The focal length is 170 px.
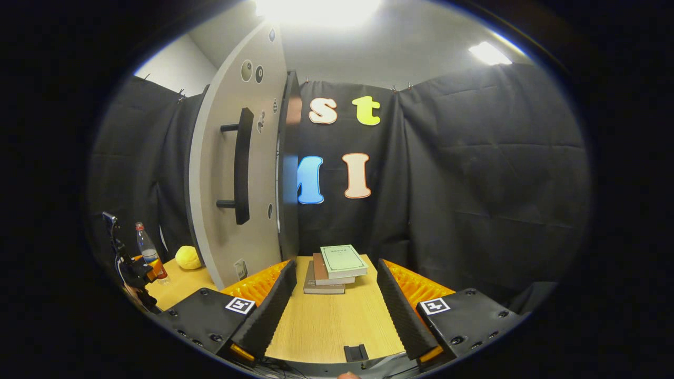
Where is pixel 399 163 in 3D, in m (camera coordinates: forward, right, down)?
(0.941, 0.373, -0.199)

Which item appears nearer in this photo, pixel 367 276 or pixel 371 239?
pixel 367 276

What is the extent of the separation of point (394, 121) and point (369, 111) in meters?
0.179

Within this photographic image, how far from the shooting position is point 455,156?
2.042ft

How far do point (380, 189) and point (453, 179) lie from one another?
44.7 centimetres

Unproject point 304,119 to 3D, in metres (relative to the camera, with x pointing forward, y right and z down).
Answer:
(0.874, -0.196, -0.489)

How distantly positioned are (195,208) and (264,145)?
0.783 feet

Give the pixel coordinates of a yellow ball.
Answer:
(188,257)

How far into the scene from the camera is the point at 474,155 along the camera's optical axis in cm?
52.7

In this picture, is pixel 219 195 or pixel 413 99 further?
pixel 413 99

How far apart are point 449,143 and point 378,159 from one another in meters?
0.447

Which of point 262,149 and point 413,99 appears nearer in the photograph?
point 262,149

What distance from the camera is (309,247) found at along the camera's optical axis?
3.030ft

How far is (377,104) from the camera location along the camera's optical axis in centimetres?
95.6

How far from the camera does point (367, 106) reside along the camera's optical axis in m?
0.946

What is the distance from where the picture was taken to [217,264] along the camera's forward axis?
4.88 inches

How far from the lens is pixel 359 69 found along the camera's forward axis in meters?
0.921

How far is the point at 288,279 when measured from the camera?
11.9 centimetres
